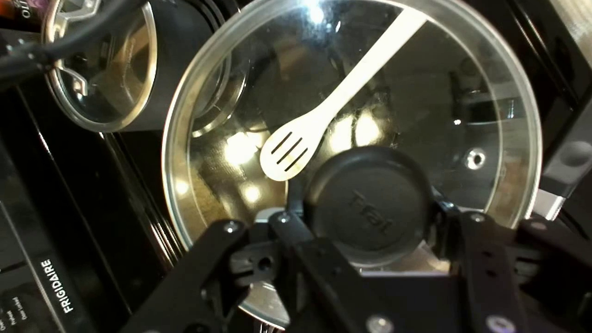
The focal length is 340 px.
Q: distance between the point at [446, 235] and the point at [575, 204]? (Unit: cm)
Roughly 28.0 centimetres
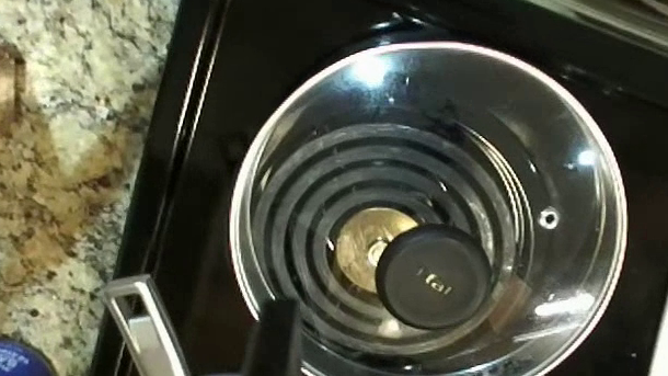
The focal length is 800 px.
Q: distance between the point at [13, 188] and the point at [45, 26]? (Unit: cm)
Roughly 10.9 centimetres
